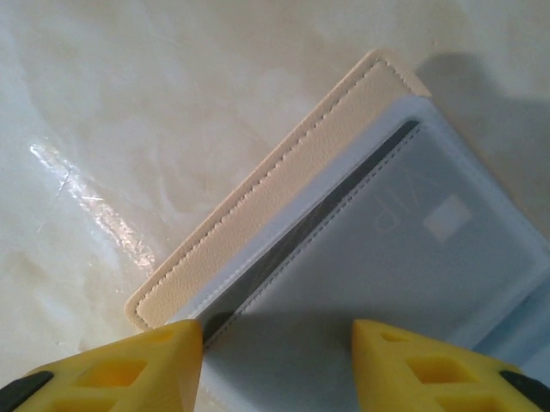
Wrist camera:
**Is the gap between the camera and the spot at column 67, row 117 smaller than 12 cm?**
yes

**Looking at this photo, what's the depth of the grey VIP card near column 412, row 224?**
approximately 9.1 cm

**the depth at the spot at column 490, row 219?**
approximately 9.1 cm

